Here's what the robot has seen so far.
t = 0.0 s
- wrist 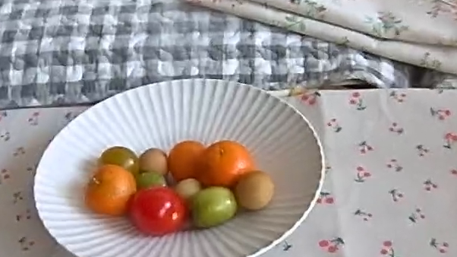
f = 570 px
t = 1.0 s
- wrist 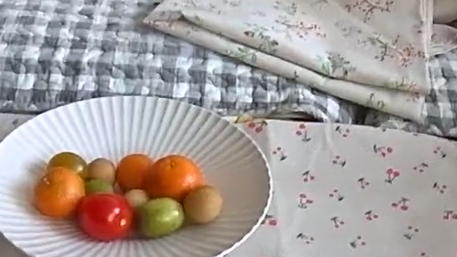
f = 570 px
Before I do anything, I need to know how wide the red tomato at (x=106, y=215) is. Just about 4.2 cm.
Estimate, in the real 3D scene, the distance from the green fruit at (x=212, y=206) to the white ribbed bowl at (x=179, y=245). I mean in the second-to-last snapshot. Best guess: 3.5 cm.
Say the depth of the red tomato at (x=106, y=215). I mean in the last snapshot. Somewhere near 38.6 cm.
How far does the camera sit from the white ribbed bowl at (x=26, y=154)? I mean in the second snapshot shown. It's 44.6 cm away.
